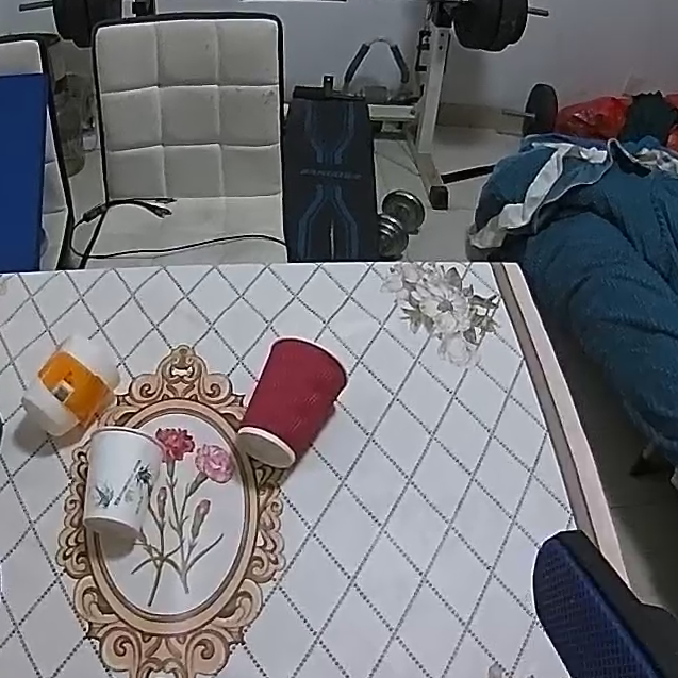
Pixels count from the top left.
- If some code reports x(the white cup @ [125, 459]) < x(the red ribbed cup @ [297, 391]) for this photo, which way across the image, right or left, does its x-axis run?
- Right.
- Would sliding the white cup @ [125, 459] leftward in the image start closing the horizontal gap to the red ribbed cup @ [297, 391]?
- No.
